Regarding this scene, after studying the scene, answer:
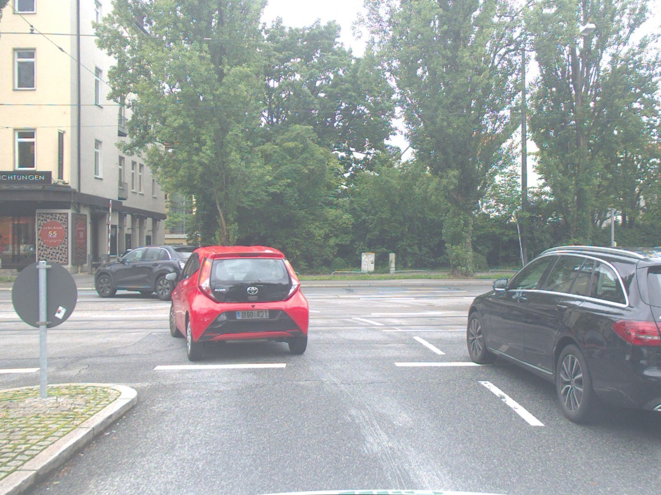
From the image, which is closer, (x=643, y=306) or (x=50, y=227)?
(x=643, y=306)

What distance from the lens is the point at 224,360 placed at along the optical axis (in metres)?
8.92

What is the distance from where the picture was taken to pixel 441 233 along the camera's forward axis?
38.0 meters

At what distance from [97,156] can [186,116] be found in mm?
16152

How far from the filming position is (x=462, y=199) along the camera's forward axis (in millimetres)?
31371

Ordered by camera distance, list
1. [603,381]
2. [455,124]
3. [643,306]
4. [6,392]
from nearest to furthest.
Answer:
1. [643,306]
2. [603,381]
3. [6,392]
4. [455,124]

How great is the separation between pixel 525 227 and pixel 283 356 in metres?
31.9

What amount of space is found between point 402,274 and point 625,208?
1583 centimetres

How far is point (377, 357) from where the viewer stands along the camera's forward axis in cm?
901

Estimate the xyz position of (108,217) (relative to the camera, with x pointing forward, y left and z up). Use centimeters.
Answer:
(4365, 1433, 188)

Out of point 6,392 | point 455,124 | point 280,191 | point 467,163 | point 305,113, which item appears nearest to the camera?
point 6,392

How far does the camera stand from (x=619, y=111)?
4256cm

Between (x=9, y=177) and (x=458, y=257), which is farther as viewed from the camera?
(x=9, y=177)

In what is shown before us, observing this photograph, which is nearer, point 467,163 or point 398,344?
point 398,344

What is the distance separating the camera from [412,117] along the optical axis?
32370mm

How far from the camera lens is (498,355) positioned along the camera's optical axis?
7948 millimetres

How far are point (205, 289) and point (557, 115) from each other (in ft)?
110

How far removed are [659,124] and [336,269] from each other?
73.0 feet

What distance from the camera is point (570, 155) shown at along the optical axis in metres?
36.9

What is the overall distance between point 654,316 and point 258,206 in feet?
105

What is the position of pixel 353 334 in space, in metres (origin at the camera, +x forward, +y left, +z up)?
(11.12, -0.38, -1.38)

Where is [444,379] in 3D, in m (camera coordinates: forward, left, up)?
(7.49, -1.28, -1.42)

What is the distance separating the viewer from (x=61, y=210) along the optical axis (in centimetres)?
3817
